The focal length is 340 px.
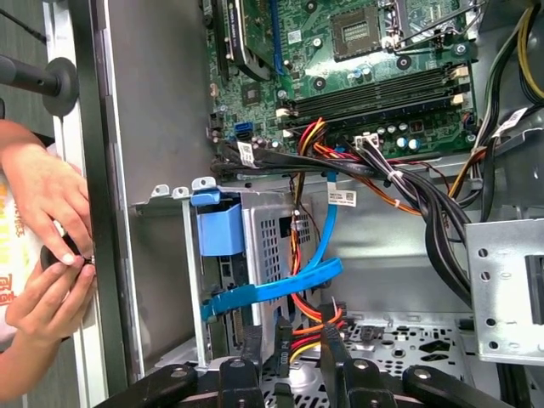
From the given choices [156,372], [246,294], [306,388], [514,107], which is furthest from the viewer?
[514,107]

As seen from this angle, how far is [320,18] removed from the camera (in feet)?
1.033

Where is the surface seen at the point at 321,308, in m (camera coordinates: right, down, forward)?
(0.032, 0.062, 0.209)

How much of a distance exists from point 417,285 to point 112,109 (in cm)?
28.6

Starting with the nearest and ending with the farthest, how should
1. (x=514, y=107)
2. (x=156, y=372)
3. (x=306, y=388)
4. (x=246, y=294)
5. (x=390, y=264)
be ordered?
(x=156, y=372) → (x=246, y=294) → (x=306, y=388) → (x=514, y=107) → (x=390, y=264)

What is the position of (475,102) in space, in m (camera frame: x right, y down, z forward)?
(0.165, -0.084, 0.268)

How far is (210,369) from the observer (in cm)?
20.3

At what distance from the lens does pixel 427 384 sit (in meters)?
0.103

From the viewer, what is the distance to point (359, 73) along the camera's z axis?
0.298 m

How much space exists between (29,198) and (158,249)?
27.2 centimetres

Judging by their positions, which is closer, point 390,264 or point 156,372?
point 156,372

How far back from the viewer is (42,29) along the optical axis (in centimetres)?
49.6

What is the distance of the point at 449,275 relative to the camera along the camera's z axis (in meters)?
0.181

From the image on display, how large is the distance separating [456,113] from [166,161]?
24.4 centimetres

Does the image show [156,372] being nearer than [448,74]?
Yes

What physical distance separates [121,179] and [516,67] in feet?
0.988

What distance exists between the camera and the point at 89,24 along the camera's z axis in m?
0.217

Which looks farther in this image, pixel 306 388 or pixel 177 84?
pixel 177 84

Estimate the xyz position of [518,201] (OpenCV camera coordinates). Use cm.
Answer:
(13.8, -0.3, 18.6)

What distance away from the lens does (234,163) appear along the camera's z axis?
288 millimetres

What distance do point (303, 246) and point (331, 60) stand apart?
0.568 ft

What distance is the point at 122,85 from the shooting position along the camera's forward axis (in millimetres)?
246

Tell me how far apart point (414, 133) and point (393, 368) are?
7.25 inches
